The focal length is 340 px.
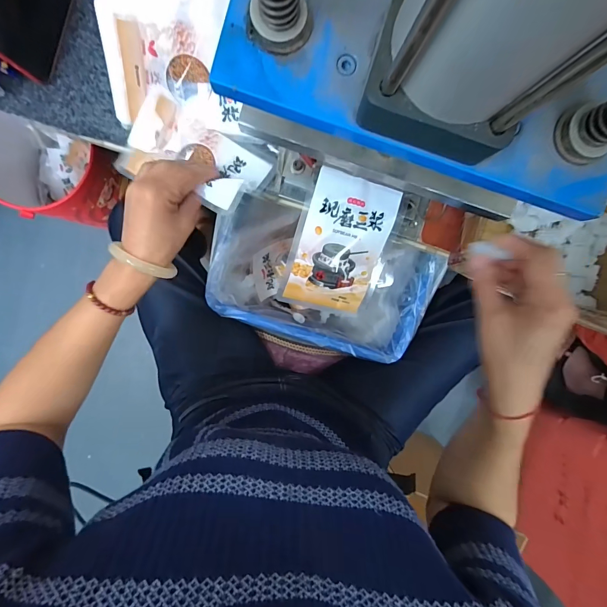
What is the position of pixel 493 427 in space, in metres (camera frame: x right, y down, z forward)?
(0.169, 0.110, 0.305)

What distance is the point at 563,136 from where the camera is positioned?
0.196 metres

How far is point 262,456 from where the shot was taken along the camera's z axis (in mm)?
270

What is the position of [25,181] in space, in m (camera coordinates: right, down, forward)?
(-0.687, -0.301, 0.847)

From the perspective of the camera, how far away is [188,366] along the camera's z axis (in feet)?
1.880

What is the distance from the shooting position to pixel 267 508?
0.767 feet

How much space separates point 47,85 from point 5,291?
0.957m

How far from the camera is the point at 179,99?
0.392 m

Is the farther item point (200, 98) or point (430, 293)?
point (430, 293)

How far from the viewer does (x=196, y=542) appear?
0.206 meters

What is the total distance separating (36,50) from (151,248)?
0.982 feet

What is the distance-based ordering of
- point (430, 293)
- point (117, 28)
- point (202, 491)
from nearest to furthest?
point (202, 491)
point (117, 28)
point (430, 293)

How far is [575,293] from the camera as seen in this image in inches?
16.17

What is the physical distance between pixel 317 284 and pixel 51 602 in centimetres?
31.6

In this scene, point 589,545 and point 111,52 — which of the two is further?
point 589,545

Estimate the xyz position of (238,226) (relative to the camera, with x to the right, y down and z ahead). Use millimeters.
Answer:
(-106, -124, 557)

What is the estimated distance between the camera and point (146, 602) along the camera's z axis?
0.180 metres

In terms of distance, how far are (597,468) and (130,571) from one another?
3.337ft

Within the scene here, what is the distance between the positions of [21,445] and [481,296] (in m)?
0.438

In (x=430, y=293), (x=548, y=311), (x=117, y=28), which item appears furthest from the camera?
(x=430, y=293)

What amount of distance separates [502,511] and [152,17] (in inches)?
24.61

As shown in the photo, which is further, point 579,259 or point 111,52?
point 579,259

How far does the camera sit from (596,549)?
31.52 inches
